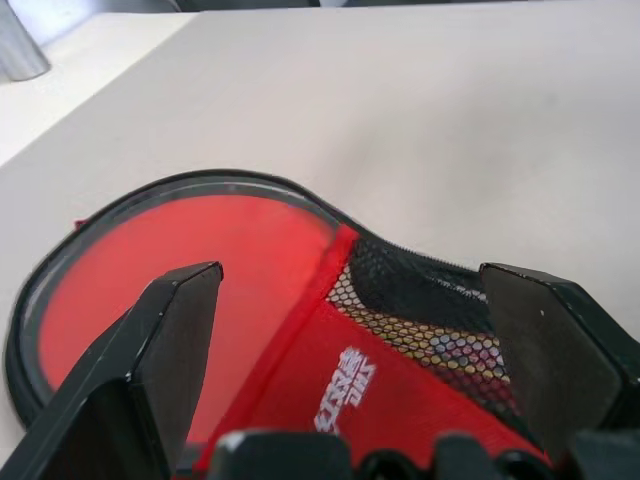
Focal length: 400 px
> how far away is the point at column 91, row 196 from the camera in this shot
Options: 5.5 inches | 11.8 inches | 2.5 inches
11.8 inches
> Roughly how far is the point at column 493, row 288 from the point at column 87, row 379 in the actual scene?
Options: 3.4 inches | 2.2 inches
3.4 inches
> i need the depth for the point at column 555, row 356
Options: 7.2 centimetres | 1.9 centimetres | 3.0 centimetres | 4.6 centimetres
7.2 centimetres
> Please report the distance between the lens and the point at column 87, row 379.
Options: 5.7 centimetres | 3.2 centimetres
5.7 centimetres
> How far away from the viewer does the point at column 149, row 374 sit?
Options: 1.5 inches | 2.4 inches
2.4 inches
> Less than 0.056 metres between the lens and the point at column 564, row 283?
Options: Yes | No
No
